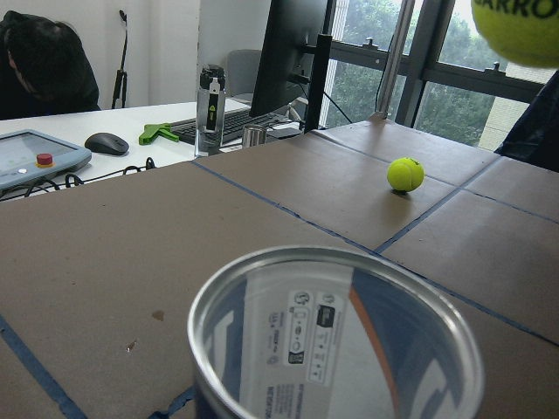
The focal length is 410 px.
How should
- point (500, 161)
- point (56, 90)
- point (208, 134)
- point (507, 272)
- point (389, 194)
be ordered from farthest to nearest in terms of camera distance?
point (56, 90) → point (500, 161) → point (208, 134) → point (389, 194) → point (507, 272)

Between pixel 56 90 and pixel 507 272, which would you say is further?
pixel 56 90

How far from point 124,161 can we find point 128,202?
423mm

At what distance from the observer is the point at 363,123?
1.25 m

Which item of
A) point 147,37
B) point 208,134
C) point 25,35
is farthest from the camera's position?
point 147,37

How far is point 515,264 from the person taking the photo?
59.2 cm

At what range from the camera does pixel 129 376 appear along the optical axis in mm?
332

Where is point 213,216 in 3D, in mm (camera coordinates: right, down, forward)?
(-97, 6, 593)

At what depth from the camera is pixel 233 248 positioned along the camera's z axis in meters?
0.52

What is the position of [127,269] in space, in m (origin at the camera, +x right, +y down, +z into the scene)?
(-0.170, 0.064, 0.455)

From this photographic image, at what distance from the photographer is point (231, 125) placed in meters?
1.33

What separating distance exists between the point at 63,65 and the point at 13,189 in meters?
0.68

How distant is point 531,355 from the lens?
16.66 inches

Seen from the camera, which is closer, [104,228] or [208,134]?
[104,228]

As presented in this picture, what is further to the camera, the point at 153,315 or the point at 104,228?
the point at 104,228

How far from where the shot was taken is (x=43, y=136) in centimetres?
96.3

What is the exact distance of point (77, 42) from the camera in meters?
1.29

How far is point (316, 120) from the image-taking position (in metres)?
1.22

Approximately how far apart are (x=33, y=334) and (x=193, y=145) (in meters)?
0.85

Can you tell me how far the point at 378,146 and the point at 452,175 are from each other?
204 millimetres

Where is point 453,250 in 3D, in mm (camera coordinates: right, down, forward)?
(259, 57, 605)

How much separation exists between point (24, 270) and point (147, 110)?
105.8 cm

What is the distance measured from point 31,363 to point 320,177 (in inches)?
22.72
